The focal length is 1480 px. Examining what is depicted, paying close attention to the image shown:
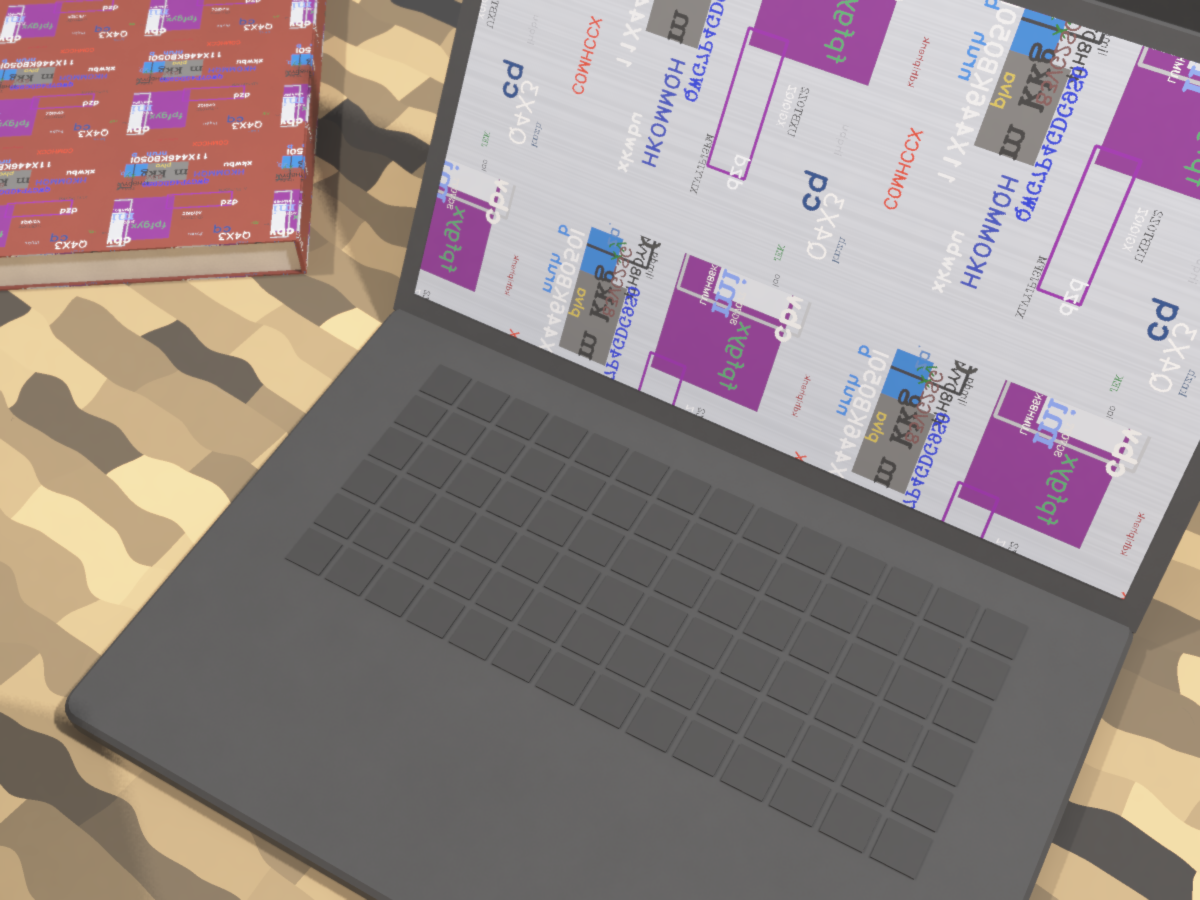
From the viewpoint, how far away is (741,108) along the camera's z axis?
566 millimetres

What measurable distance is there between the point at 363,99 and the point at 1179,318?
0.42m

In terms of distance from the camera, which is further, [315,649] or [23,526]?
[23,526]

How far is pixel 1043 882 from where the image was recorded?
51.3 centimetres

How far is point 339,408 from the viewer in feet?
2.04

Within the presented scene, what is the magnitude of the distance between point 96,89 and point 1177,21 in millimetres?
574

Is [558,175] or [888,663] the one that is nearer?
[888,663]

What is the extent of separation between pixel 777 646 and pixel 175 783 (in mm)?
224

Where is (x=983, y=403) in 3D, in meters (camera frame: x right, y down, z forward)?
(0.144, -0.017, 0.557)

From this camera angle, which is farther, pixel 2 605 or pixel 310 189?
pixel 310 189

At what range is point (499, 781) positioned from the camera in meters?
0.53

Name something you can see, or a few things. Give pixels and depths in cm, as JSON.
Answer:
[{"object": "laptop", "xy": [717, 467], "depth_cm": 60.3}]

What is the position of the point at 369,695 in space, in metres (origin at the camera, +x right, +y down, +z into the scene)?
(-0.085, 0.090, 0.545)

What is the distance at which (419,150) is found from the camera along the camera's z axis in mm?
731

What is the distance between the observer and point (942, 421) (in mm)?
565

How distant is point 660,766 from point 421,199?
0.26 m

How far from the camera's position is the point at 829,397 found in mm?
582

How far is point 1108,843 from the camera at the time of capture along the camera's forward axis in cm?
52.1
